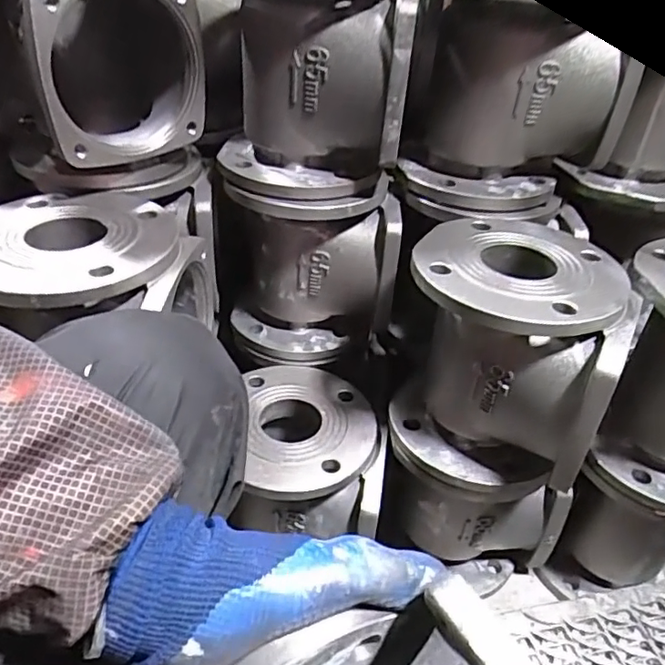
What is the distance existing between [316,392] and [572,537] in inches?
13.22

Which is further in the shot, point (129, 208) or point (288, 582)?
point (129, 208)

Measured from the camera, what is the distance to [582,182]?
23.91 inches

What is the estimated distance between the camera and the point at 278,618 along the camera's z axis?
23.7 centimetres

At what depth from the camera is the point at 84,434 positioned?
245mm

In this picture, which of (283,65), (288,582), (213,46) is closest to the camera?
(288,582)

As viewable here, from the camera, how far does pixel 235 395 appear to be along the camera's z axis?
32.7 cm

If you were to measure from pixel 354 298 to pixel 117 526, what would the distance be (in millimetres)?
460

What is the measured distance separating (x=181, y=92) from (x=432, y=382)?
383 millimetres

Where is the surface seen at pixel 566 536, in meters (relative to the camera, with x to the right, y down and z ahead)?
(0.267, 0.232, 0.662)

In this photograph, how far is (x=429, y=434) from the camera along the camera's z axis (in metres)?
0.578

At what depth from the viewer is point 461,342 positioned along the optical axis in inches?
21.98

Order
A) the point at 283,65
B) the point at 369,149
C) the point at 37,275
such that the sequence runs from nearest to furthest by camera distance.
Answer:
1. the point at 37,275
2. the point at 283,65
3. the point at 369,149

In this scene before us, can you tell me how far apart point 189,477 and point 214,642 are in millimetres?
102

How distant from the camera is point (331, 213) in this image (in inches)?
22.31

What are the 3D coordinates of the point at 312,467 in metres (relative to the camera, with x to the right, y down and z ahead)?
(-0.019, 0.131, 0.561)

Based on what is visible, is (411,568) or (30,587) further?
(411,568)

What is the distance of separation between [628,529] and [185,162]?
2.004ft

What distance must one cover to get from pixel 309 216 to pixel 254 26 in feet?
0.611

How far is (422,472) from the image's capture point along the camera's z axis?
0.552 metres

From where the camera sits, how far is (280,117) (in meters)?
0.546

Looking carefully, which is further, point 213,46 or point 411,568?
point 213,46

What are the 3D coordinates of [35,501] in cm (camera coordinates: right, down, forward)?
(-11.9, 6.7, 23.1)
